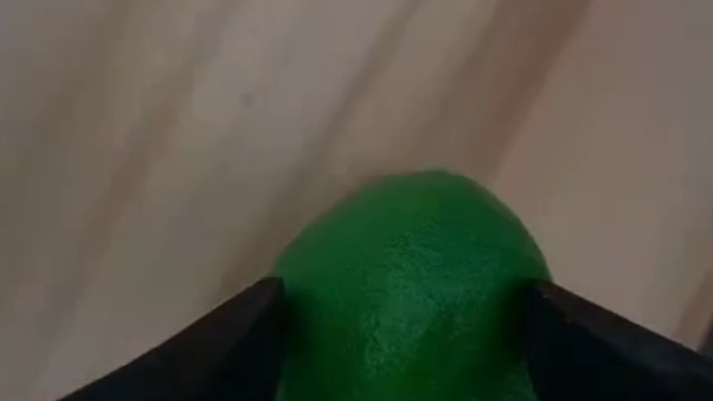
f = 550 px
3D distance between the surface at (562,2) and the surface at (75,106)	12.6 centimeters
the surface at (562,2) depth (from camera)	15.2 centimeters
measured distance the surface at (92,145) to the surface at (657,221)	17.0 centimeters
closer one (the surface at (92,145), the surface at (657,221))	the surface at (92,145)
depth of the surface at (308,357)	10.1 centimeters
